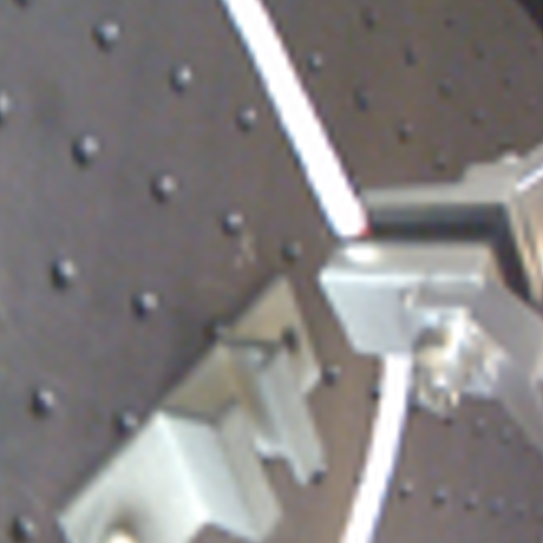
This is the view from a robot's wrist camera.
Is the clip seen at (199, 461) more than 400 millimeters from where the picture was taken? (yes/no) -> no
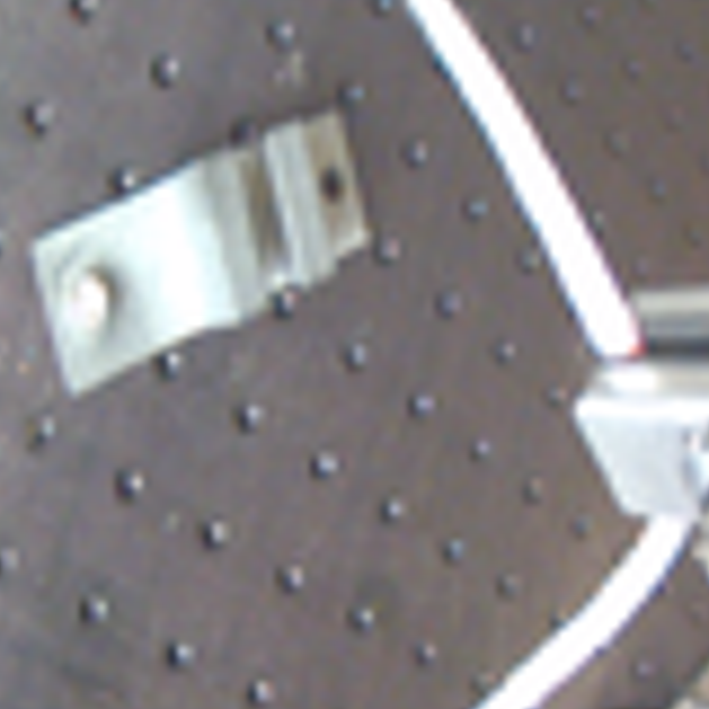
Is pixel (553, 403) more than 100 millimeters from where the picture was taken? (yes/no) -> yes
